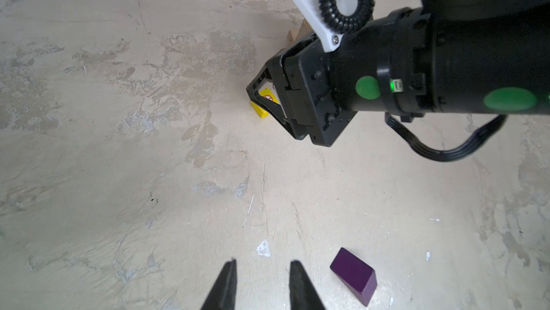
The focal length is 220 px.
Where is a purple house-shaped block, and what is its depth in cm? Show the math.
Pixel: (353, 276)
Opposite edges: (345, 284), (367, 264)
Span in the image = sqrt((367 - 345)^2 + (284 - 264)^2) = 30 px
True span ≈ 3.3 cm
Depth = focal length * true span / span in the image = 220 * 3.3 / 30 = 24.2 cm
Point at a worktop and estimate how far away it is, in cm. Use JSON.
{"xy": [97, 139], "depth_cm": 27.2}
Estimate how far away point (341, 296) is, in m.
0.262
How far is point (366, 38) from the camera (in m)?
0.132
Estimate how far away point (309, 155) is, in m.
0.318
